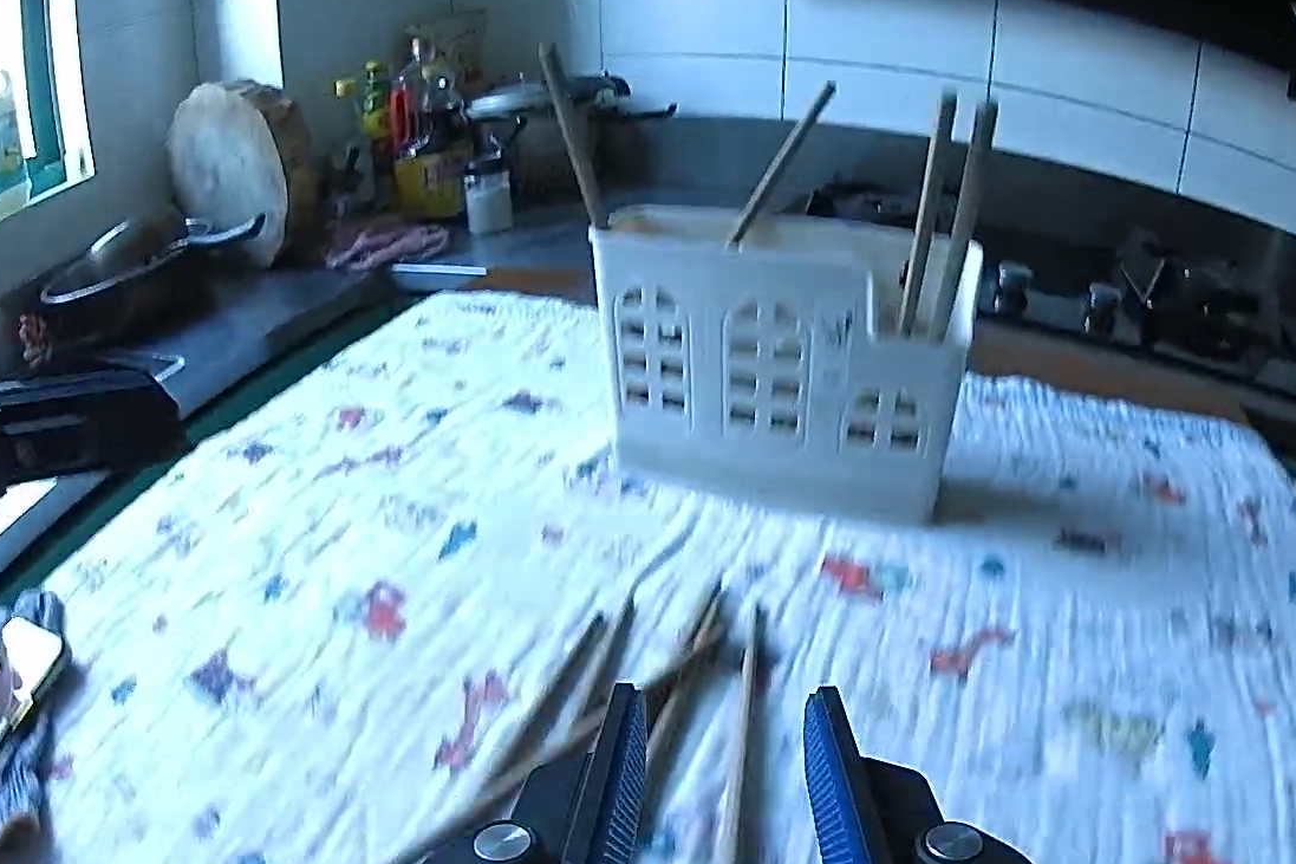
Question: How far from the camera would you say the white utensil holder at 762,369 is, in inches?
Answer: Somewhere near 13.8 inches.

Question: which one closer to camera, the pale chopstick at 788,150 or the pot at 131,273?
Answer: The pale chopstick is the nearer one.

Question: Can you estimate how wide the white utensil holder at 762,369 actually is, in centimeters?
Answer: Around 18.4 centimeters, I'd say.

